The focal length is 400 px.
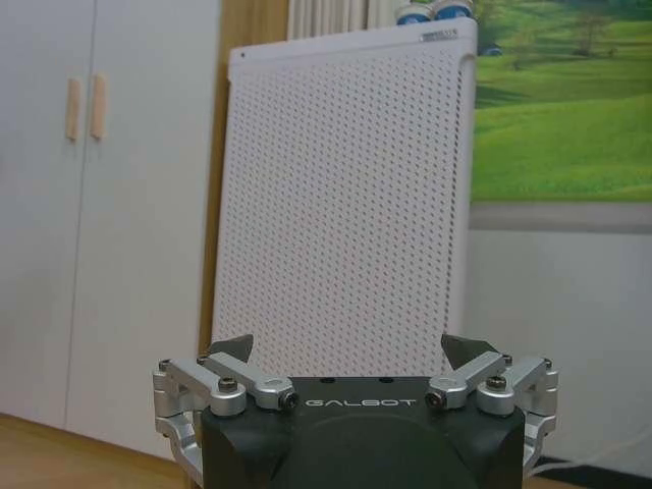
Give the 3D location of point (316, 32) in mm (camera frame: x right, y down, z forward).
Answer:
(-32, -675, 1228)

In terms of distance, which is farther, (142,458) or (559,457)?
(559,457)

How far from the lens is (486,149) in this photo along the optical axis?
3.917 feet

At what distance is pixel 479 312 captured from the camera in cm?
118.8

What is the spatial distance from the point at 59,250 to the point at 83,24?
2.004ft

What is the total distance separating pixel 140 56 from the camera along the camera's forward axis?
1008mm

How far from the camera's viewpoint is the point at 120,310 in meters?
1.003

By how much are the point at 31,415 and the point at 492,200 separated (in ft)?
4.695

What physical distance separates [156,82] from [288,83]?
356 mm

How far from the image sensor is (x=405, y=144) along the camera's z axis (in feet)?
2.607

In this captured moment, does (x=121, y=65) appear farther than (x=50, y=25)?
No

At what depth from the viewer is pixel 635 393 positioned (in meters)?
1.049

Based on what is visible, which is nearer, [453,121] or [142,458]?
[453,121]

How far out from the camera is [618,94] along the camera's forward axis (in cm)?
108.3

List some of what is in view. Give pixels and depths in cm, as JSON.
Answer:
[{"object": "white cabinet", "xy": [148, 224], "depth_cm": 98.3}]

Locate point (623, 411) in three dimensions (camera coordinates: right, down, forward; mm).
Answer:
(786, 421, 1056)

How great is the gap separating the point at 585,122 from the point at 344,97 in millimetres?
733

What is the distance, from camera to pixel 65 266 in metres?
1.068
